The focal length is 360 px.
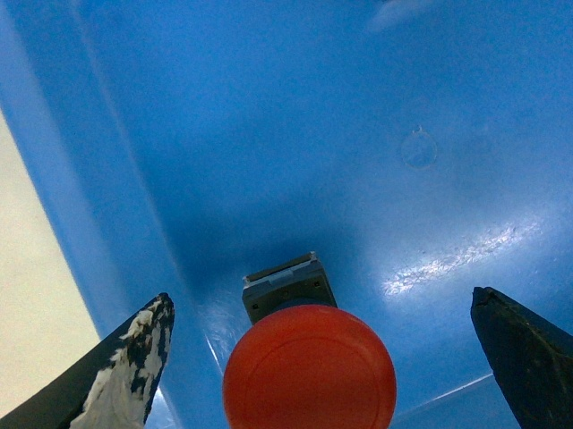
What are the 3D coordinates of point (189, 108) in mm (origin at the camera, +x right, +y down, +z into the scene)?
(-42, -47, 145)

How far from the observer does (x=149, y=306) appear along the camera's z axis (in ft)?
0.289

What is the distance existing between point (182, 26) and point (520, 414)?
6.60 inches

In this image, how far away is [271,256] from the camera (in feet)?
0.476

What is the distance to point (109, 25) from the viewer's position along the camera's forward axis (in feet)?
0.459

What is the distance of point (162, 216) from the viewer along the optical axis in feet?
0.475

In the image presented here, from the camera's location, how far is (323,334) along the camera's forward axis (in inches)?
3.09

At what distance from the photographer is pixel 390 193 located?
152 mm

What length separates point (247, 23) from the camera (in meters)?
0.143

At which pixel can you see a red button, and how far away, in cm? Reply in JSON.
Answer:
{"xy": [309, 366], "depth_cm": 7.8}

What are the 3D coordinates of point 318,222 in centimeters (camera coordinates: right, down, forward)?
(1.0, -0.1, 15.0)

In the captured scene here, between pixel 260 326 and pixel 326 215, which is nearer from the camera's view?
pixel 260 326

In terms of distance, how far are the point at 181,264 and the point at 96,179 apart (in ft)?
0.143

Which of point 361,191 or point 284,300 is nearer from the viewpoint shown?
point 284,300

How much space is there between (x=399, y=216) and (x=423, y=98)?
0.051 m

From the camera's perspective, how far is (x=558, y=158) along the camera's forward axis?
6.16 inches

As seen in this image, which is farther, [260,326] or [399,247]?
[399,247]
